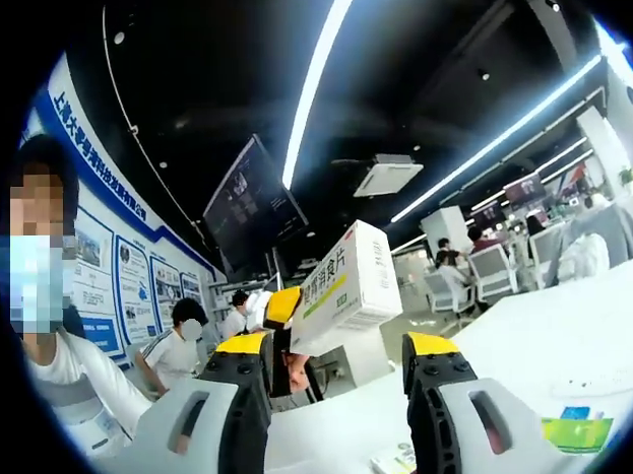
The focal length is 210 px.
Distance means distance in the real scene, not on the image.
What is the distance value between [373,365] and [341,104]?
108.07 inches

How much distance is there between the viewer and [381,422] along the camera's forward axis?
284 millimetres

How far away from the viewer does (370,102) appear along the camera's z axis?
2.069 metres

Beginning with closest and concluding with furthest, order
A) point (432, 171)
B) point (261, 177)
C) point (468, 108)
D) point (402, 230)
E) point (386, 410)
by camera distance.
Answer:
point (386, 410), point (261, 177), point (468, 108), point (432, 171), point (402, 230)

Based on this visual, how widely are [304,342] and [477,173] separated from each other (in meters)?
5.386

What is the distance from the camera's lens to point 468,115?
221.5 cm

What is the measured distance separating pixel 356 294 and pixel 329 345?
65 millimetres

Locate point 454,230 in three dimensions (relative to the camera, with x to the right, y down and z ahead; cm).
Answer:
(325.7, -15.7, 436.9)

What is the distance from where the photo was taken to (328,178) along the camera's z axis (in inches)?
131.49

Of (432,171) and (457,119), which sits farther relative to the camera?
(432,171)

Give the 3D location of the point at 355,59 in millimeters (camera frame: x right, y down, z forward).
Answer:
(321, -1708, 1521)

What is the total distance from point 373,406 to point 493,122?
4071mm

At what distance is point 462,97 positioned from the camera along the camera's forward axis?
1.918m

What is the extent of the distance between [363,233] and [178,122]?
2.573 metres

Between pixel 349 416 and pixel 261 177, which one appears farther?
pixel 261 177

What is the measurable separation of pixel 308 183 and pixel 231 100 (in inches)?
72.15

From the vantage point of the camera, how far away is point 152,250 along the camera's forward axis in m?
2.321

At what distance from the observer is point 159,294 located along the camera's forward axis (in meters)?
2.229

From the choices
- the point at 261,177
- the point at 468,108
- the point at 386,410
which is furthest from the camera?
the point at 468,108

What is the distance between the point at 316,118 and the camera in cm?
220.4

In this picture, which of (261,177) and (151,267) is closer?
(261,177)

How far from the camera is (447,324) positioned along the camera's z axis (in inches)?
107.39

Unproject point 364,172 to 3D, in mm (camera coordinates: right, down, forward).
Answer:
(728, -1011, 3184)
